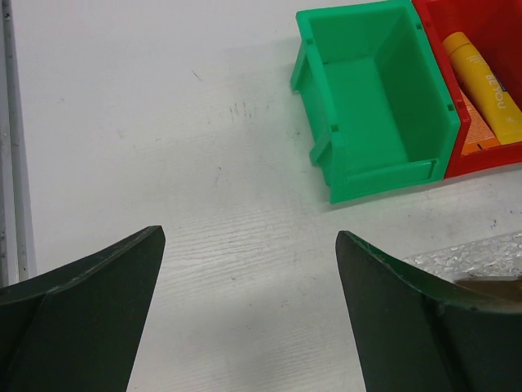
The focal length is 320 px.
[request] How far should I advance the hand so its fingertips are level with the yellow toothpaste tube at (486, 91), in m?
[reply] 0.225m
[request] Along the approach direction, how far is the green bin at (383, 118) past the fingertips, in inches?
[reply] 8.8in
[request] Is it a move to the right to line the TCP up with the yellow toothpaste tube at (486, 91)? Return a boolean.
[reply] true
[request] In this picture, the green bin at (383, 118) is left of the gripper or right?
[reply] right
